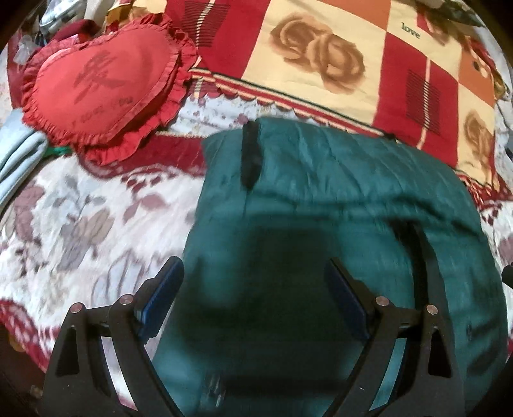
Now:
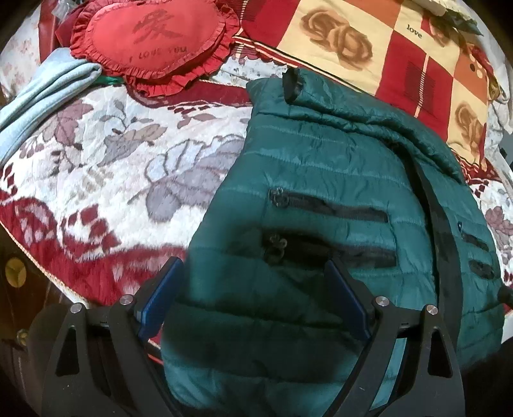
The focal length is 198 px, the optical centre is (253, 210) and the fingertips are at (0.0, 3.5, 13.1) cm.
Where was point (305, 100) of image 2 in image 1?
[266, 192]
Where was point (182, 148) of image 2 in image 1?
[121, 271]
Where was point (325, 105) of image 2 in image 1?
[299, 194]
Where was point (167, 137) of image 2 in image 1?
[112, 240]
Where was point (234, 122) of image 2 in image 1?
[180, 219]
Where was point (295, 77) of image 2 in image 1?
[251, 150]
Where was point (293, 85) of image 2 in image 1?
[250, 162]
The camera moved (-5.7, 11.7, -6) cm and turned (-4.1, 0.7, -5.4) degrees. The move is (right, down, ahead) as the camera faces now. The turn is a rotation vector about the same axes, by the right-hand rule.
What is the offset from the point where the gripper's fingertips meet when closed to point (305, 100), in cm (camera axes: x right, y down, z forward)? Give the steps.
In image 1: (266, 192)
Lens distortion: too large to triangulate
Depth: about 22.8 cm
Right of the camera: about 6.9 cm
Down from the camera: about -14.6 cm
From the fingertips = (right, down, depth) - fingertips = (6.9, -14.6, 22.8) - (0.0, 3.5, 13.1) = (6.9, -18.1, 9.7) cm
Between the fingers? no
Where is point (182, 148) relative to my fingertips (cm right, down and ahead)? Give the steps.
In image 1: (121, 271)
Lens distortion: too large to triangulate
Depth: about 23.5 cm
Right of the camera: about -9.2 cm
Down from the camera: about -7.9 cm
From the fingertips = (right, down, depth) - fingertips = (-9.2, -7.9, 23.5) - (0.0, 3.5, 13.1) = (-9.2, -11.4, 10.4) cm
Between the fingers? no
